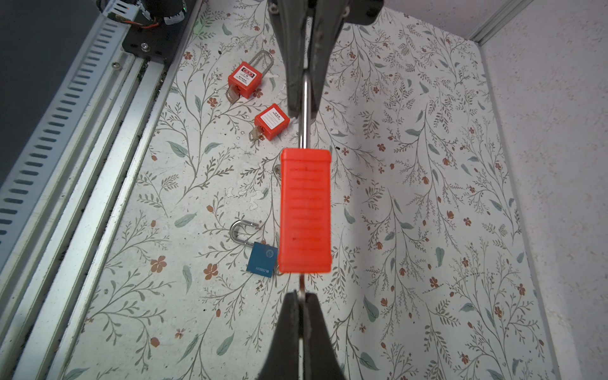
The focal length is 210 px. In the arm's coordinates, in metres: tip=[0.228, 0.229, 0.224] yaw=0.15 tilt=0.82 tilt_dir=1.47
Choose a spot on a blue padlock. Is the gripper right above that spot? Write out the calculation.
Blue padlock: pixel (262, 258)
Spot straight below the gripper: (259, 274)
Error right in the image: about 0.003 m
Error up in the image: about 0.020 m
Image right, in the arm's axes = (cos(yaw), sin(yaw)) = (cos(0.15), sin(0.15)) = (0.989, 0.149)
Image up, in the arm's axes = (-sin(yaw), cos(yaw)) = (-0.149, 0.989)
Move = error right * image right + error up * image up = 0.003 * (0.989, 0.149) + 0.020 * (-0.149, 0.989) = (0.000, 0.020) m
New position = tip + move = (0.228, 0.229) + (0.000, 0.020) = (0.228, 0.249) m
Distance to move = sqrt(0.000^2 + 0.020^2) = 0.02000 m
Lined up (within 0.02 m)? 0.02000 >= 0.02, so no
